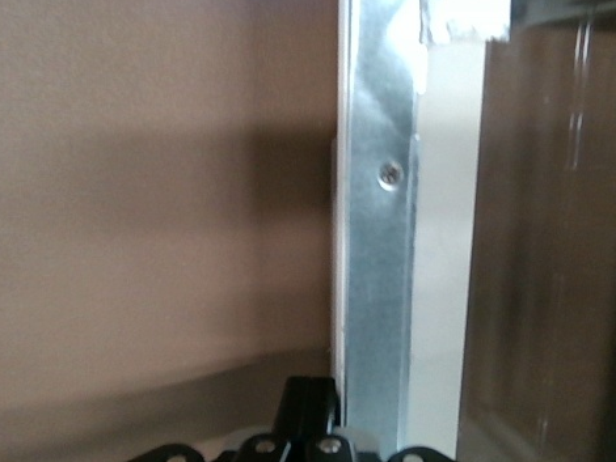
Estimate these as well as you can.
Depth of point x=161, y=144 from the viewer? 14.5 cm
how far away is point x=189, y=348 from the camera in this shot 16.1 cm
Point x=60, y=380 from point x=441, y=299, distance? 12.3 cm
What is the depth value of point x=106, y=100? 13.9 cm
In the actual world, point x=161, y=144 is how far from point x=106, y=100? 1.8 cm
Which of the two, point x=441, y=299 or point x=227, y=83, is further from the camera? Point x=441, y=299
